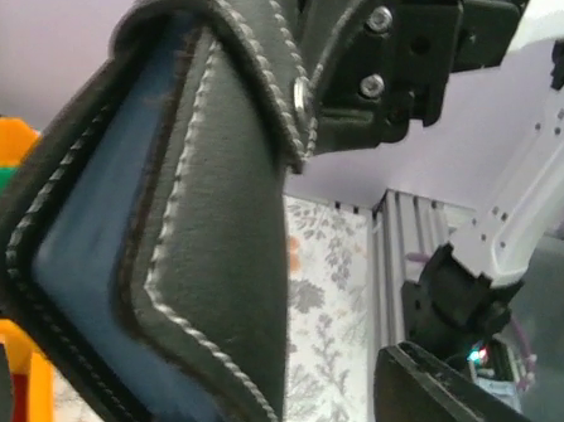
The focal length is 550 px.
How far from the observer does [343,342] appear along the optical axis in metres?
0.68

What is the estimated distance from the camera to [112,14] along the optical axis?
2.621ft

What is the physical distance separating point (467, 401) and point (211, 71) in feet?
0.19

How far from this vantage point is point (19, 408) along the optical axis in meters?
0.49

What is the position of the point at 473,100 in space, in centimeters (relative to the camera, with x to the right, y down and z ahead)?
(27.1, -16.2, 83.8)

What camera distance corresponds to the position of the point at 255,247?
0.288 ft

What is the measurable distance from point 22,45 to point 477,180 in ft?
2.54

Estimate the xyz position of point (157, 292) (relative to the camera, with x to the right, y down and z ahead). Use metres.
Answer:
(-0.015, 0.010, 0.064)

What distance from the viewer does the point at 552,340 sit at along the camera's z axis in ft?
2.50

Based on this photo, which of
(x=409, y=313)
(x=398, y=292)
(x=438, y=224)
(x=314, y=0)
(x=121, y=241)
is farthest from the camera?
(x=438, y=224)

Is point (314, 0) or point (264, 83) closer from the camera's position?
point (264, 83)

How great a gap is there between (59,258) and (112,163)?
0.02 meters

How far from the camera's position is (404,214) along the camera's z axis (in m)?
0.90

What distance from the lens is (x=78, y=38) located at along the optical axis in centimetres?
82.6

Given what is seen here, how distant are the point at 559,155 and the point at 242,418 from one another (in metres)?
0.51

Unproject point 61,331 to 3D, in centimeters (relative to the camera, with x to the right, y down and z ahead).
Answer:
(-3.1, 1.7, 7.3)

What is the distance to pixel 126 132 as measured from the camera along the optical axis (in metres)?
0.08

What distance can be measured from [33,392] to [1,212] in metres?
0.48

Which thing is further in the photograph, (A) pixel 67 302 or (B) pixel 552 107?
(B) pixel 552 107

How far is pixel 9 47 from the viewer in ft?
2.78

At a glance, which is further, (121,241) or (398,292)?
(398,292)

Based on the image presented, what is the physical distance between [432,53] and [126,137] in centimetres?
14.7

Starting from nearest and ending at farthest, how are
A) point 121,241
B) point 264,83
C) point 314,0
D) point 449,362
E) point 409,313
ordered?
point 121,241, point 264,83, point 314,0, point 449,362, point 409,313
